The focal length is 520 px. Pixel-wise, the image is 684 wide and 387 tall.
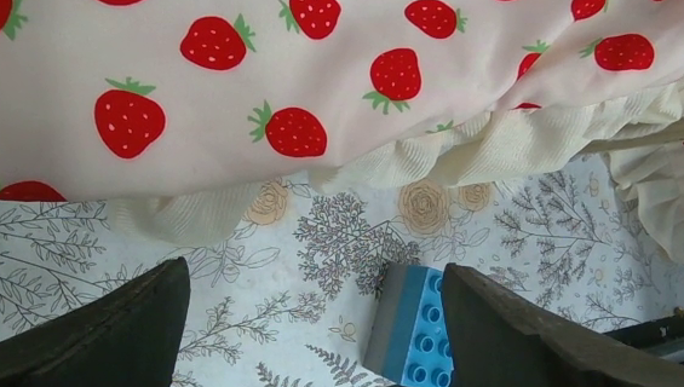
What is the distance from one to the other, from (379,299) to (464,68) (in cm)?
17.8

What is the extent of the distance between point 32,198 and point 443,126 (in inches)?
4.59

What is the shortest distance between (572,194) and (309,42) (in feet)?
0.996

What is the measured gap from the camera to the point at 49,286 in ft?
0.742

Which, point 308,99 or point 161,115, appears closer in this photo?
point 161,115

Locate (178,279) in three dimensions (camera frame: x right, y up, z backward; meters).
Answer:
(-0.044, -0.023, -0.138)

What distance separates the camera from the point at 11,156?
0.342 ft

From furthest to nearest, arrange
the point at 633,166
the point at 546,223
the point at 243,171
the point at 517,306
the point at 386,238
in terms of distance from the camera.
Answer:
the point at 633,166 > the point at 546,223 > the point at 386,238 > the point at 243,171 > the point at 517,306

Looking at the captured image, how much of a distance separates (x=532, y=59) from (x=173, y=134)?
11.4 cm

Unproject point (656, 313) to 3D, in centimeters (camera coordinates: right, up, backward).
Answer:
(26.2, -10.1, -43.6)

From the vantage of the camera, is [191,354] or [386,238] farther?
[386,238]

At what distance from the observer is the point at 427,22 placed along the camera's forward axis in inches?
6.62

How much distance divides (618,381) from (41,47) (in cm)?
12.6

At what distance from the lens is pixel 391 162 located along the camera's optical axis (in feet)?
0.632

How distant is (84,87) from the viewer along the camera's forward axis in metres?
0.116

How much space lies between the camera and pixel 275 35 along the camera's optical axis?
0.146 meters

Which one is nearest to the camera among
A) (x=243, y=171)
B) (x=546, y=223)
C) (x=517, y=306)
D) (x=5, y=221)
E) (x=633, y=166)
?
(x=517, y=306)

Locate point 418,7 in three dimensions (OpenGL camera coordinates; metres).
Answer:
(0.024, 0.059, -0.169)

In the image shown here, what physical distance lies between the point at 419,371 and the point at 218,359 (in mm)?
105

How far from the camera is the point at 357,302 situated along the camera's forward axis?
301mm

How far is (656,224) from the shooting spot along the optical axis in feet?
1.325

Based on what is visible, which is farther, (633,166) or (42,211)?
(633,166)

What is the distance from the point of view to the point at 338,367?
29.3 cm
